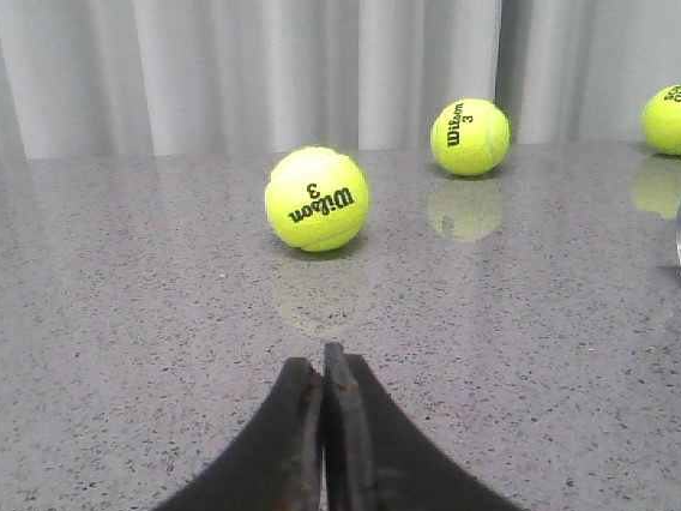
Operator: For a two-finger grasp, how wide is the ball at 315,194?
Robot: 6.6 centimeters
